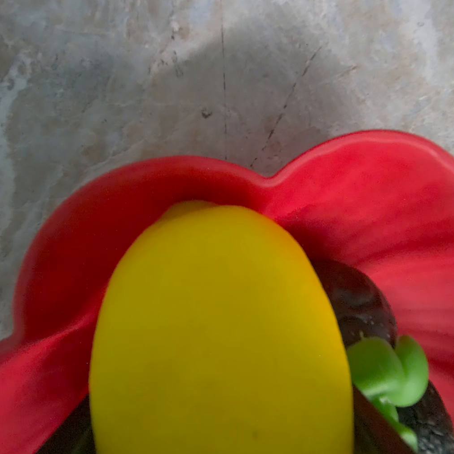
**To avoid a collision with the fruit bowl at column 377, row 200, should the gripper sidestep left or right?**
left

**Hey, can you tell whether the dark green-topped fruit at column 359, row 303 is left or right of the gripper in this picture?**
right

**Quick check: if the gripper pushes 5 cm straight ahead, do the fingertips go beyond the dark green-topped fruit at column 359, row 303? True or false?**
true

